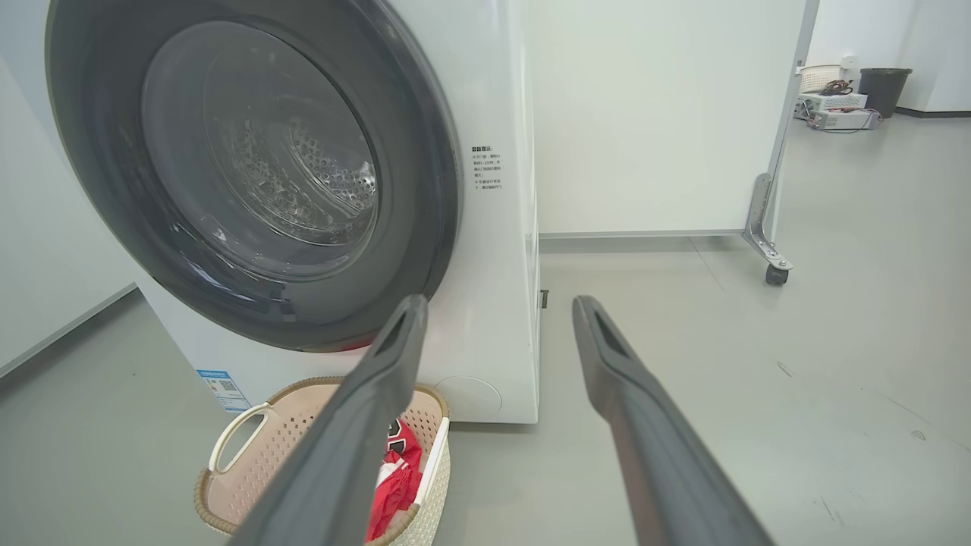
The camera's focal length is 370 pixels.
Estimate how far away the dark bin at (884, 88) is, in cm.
229.7
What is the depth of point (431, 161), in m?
0.36
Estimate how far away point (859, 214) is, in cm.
120.9
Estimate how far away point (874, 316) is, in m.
0.78
